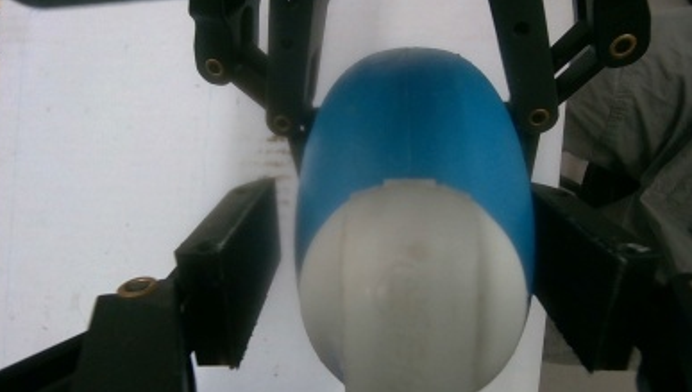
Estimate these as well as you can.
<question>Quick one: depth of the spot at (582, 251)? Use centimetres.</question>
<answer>7 centimetres</answer>
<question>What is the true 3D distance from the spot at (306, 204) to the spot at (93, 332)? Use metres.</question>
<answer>0.04 metres</answer>
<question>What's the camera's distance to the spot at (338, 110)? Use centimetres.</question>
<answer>8 centimetres</answer>
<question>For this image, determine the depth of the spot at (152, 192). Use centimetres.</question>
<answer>34 centimetres</answer>
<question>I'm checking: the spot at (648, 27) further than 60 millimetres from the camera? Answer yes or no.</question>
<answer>Yes</answer>
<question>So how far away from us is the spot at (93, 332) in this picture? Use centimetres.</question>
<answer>6 centimetres</answer>
